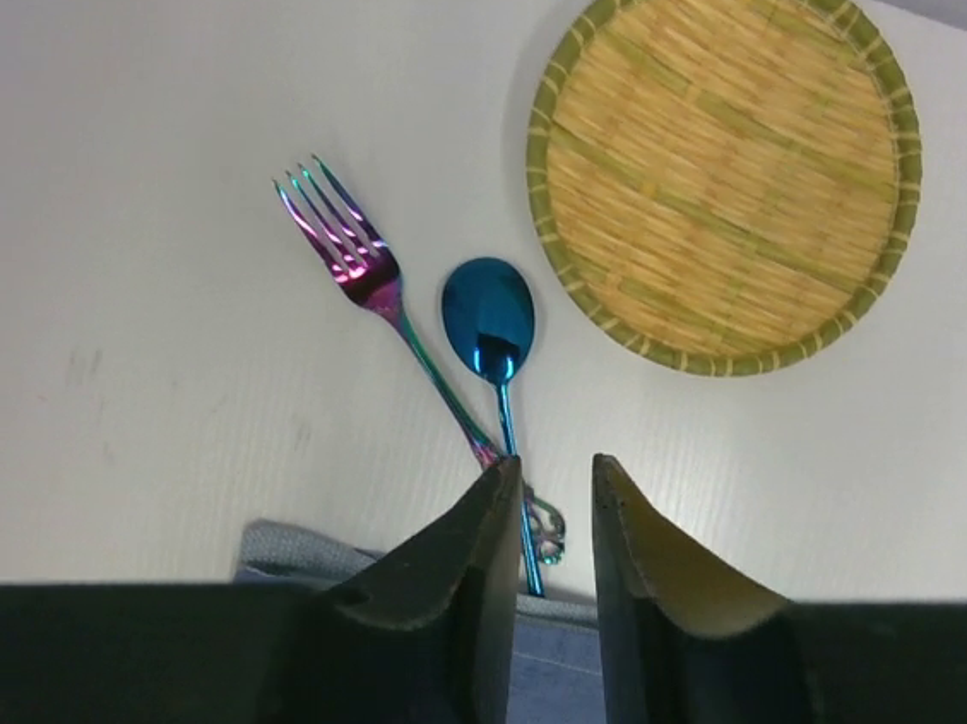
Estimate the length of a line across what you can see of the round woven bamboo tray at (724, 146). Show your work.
Actual size ~ 17.8 cm
Edges: (527, 174), (919, 174)
Size in pixels = 919 - 527 = 392 px
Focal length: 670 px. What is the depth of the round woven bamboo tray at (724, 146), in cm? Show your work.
Distance from the camera = focal length * actual size / size in pixels = 670 * 17.8 / 392 = 30.4 cm
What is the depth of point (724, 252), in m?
0.303
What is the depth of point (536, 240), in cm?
29.8
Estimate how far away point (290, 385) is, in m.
0.290
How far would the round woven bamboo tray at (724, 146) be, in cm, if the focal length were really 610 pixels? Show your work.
Distance from the camera = focal length * actual size / size in pixels = 610 * 17.8 / 392 = 27.7 cm
